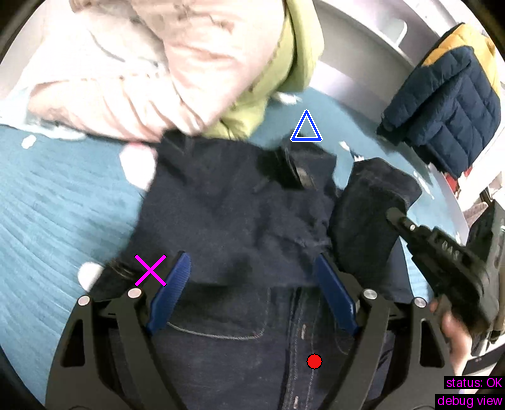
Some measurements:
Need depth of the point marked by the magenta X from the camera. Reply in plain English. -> That's 17.1 centimetres.
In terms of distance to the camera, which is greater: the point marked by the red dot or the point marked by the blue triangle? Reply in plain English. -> Looks like the point marked by the blue triangle.
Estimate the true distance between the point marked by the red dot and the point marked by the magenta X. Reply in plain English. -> Around 20.8 centimetres.
